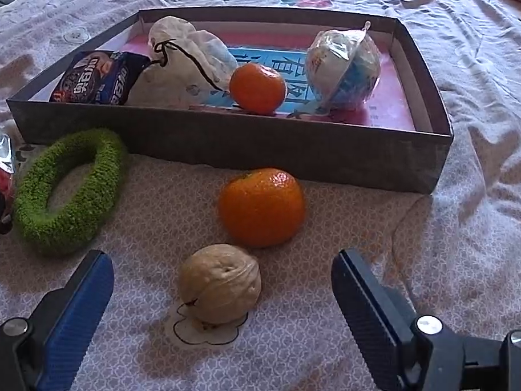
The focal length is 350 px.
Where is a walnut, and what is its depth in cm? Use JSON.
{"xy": [219, 289], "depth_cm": 12.7}
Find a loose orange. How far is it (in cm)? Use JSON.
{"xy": [262, 207], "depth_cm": 14.9}
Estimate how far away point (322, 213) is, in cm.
16.8
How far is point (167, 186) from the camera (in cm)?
19.1
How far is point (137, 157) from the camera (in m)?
0.214
